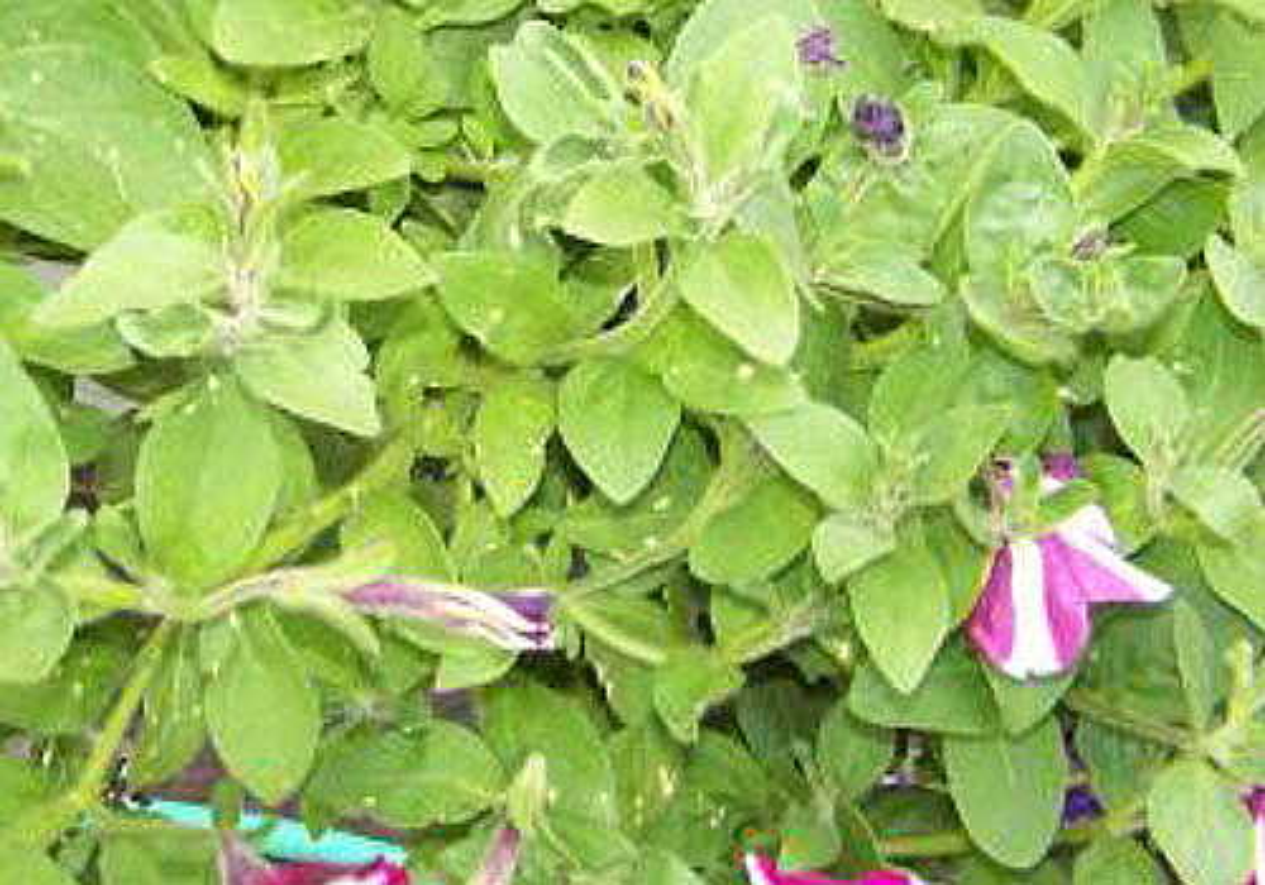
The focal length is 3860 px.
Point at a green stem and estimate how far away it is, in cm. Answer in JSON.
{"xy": [99, 754], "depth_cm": 84.8}
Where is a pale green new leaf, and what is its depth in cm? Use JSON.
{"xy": [261, 706], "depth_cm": 81.1}
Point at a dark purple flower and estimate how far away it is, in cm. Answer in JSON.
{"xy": [464, 610], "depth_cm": 76.0}
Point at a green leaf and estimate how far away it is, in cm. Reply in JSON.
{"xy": [206, 484], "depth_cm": 78.2}
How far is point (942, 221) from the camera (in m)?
0.850
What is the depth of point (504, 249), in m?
0.857
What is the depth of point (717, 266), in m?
0.780
